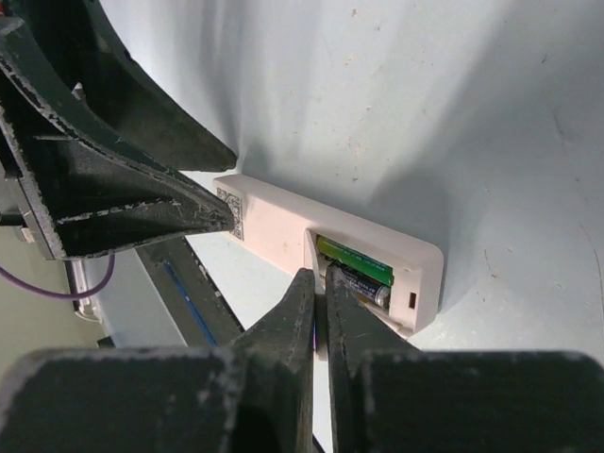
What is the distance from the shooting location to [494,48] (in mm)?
120

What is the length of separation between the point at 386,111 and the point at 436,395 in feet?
0.46

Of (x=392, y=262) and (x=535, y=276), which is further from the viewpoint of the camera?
(x=392, y=262)

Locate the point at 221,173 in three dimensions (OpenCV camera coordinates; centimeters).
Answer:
(-5.3, -3.5, 27.3)

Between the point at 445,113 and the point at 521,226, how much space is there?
0.05 metres

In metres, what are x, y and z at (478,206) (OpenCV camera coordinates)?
(0.061, -0.007, 0.137)

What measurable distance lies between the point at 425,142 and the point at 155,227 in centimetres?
13.5

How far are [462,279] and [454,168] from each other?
4.2cm

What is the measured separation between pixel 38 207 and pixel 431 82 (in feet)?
0.53

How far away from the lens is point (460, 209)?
143mm

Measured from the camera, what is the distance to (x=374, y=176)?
0.17 meters

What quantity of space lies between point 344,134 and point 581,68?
9.4 centimetres

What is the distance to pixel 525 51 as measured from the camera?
0.11 metres

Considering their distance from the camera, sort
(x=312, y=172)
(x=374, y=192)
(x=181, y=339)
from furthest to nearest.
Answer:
(x=181, y=339), (x=312, y=172), (x=374, y=192)

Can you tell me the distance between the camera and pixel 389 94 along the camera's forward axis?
15.5 centimetres

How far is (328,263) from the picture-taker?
7.10 inches

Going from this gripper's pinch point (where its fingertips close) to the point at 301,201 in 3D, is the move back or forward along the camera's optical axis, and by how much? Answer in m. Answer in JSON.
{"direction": "forward", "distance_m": 0.051}

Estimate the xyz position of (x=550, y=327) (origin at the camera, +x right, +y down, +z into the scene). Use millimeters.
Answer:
(82, 33, 128)

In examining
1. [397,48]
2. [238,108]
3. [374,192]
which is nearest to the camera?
[397,48]

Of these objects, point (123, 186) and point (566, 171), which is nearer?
point (566, 171)

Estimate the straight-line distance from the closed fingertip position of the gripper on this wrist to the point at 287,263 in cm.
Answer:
5.5

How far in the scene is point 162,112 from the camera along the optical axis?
0.23 m

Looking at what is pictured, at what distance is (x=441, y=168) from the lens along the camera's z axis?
0.14 metres

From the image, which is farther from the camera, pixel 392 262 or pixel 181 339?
pixel 181 339

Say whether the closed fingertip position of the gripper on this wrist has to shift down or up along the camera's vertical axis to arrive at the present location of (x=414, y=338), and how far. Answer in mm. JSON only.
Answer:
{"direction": "down", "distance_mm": 32}

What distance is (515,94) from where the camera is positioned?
0.12 meters

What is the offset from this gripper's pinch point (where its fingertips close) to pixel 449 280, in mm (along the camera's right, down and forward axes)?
(50, 3, 5)
